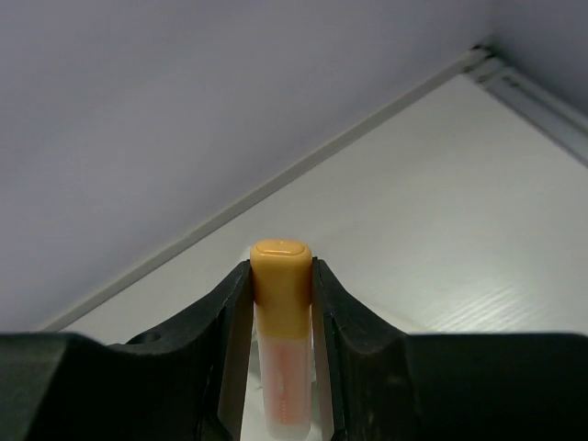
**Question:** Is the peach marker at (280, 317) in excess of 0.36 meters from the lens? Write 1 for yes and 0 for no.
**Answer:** 0

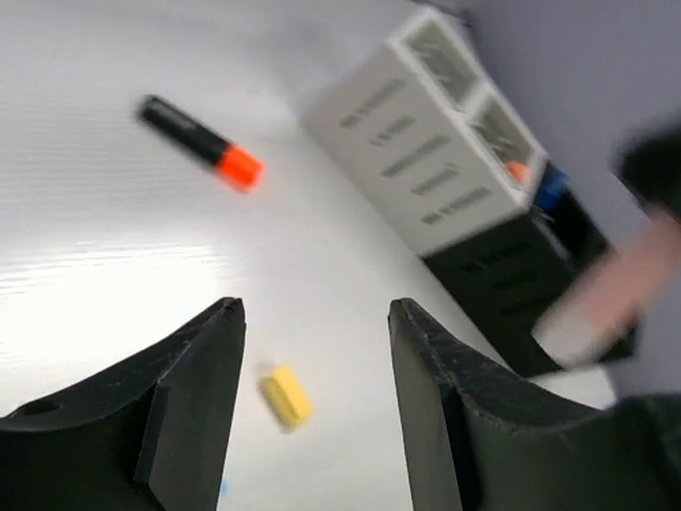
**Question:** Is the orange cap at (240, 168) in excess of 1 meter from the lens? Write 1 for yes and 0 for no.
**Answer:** 0

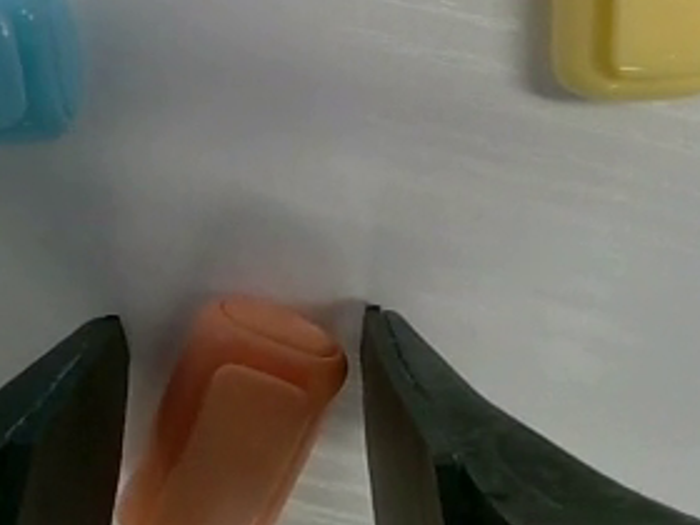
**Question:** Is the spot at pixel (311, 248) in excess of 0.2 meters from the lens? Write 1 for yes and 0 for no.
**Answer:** 0

